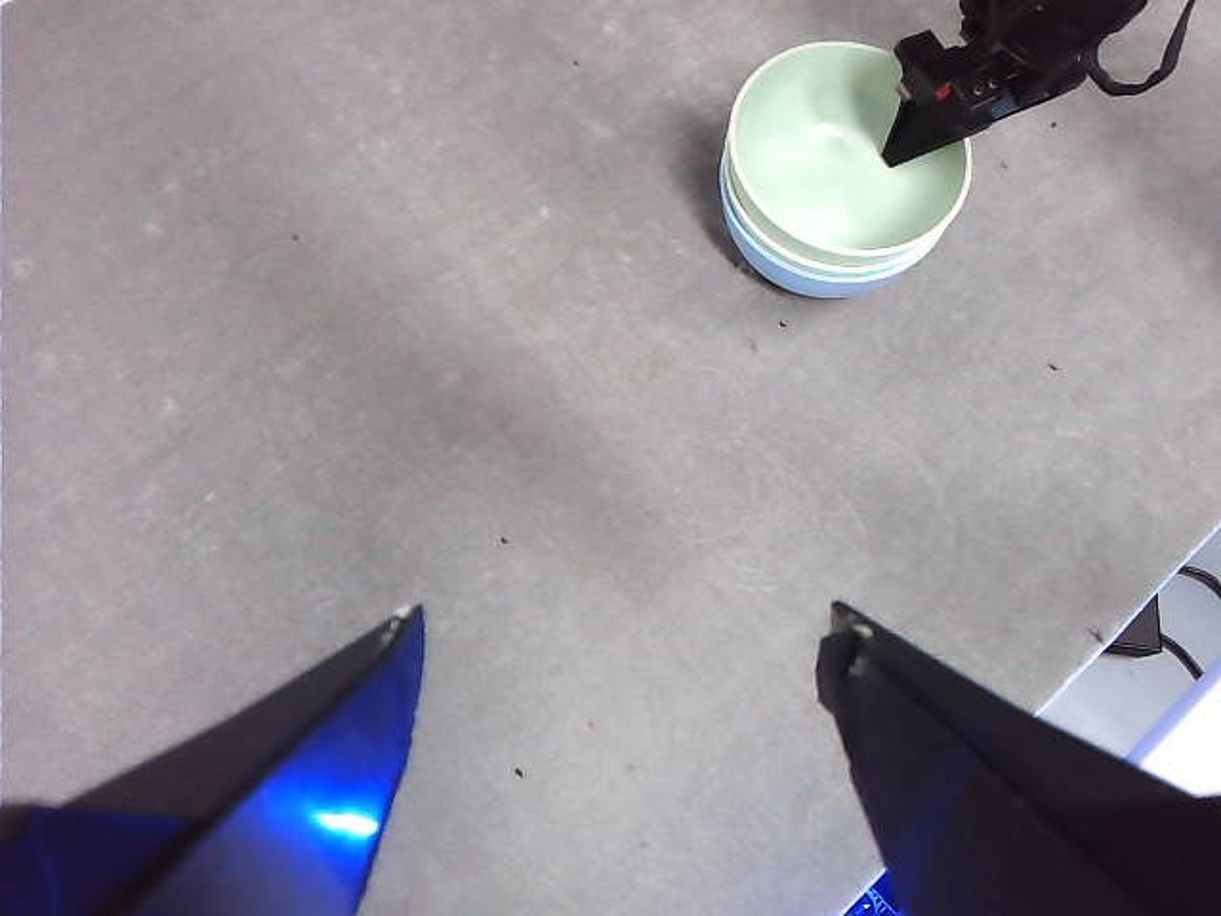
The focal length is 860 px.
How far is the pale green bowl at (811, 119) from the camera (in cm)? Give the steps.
True size ~ 13.6 cm
Edge pixels: (761, 66), (914, 246)
Size in the image = sqrt((914 - 761)**2 + (246 - 66)**2) = 236 px
Distance from the camera = focal length * true size / size in the image = 860 * 13.6 / 236 = 49.6 cm
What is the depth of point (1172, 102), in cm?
61.3
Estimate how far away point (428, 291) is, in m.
0.541
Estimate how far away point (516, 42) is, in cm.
61.2
